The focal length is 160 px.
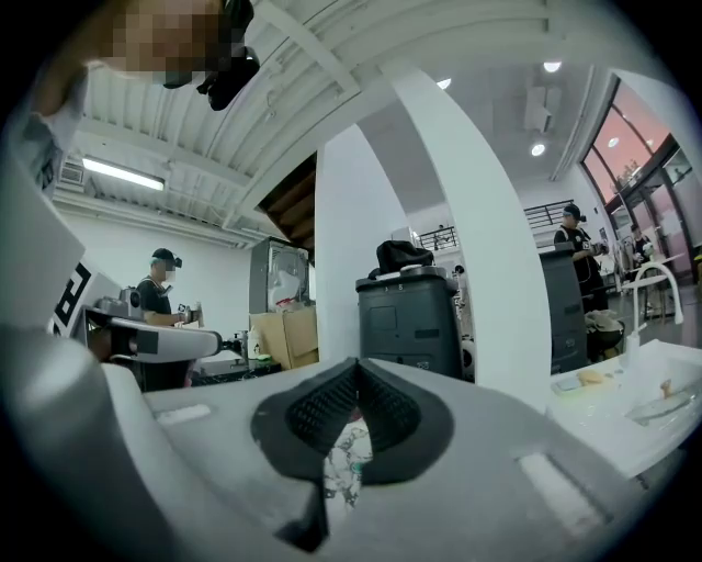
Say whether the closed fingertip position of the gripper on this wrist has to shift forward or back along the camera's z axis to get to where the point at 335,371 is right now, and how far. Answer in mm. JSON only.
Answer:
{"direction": "back", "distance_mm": 21}

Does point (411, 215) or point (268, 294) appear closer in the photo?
point (268, 294)

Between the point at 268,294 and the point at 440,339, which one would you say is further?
the point at 268,294

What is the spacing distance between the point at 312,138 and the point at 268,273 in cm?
140.5

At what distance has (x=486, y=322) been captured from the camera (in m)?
0.362

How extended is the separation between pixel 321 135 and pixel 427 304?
64.34 inches

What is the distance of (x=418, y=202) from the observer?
574.4 centimetres

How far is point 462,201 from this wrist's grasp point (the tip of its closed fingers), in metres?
0.551

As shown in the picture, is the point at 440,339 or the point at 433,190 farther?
the point at 433,190

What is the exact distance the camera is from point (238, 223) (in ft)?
8.264

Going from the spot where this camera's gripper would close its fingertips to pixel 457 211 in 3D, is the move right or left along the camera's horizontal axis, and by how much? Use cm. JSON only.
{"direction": "right", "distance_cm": 32.5}

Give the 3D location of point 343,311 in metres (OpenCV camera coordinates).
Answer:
(-0.067, 0.242, 1.141)

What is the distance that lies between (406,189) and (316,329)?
5666 millimetres

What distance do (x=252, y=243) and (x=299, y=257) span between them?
1.733 meters

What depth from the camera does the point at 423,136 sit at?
0.522 m

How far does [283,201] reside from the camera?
2.153m

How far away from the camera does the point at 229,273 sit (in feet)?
9.433

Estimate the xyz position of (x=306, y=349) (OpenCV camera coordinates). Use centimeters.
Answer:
(-28.8, 44.9, 94.8)

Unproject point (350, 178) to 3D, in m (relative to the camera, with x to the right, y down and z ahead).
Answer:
(-0.033, -1.045, 1.611)

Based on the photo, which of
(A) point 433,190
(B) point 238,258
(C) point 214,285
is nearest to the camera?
(C) point 214,285

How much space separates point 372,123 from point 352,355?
14.958 ft

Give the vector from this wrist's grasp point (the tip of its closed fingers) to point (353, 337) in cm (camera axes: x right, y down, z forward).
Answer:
(0.9, 39.7, 107.1)

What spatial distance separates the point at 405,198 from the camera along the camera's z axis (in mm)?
5516

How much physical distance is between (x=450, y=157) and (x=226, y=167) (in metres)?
2.416

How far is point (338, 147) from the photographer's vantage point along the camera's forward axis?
1.518 metres

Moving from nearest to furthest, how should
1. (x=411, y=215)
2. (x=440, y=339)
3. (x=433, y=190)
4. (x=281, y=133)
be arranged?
(x=440, y=339), (x=281, y=133), (x=433, y=190), (x=411, y=215)

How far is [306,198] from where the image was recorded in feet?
6.832
